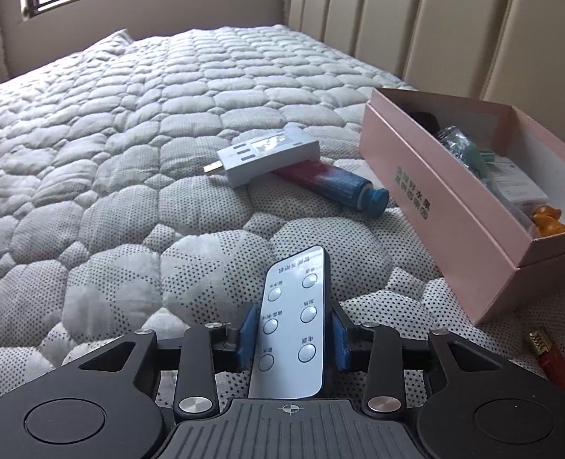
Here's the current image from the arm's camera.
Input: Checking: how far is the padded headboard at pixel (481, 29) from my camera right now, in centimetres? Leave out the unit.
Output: 32.2
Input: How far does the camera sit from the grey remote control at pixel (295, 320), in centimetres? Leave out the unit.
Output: 13.3
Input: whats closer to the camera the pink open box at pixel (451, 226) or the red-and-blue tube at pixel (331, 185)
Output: pink open box
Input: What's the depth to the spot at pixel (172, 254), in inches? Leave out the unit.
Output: 7.8
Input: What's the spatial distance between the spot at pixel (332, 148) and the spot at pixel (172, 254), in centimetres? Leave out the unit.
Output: 18.5
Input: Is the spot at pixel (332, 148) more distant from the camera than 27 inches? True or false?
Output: False.
